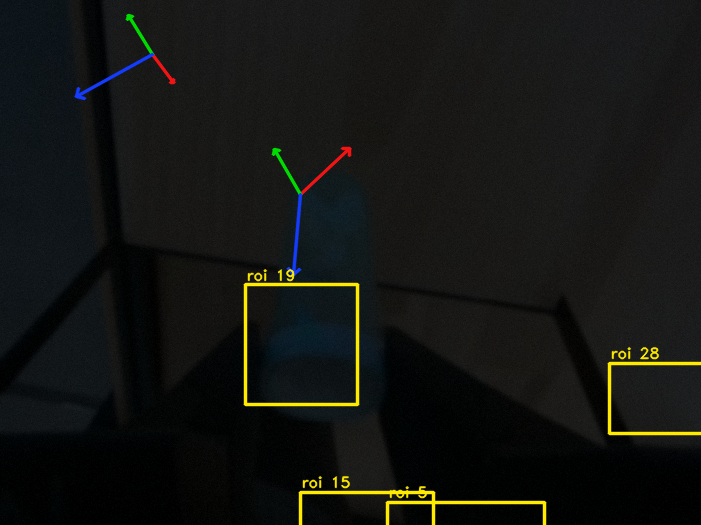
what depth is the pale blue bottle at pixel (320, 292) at It's roughly 9.1 centimetres from the lens.
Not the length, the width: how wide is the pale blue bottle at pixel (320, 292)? Approximately 2.0 centimetres.
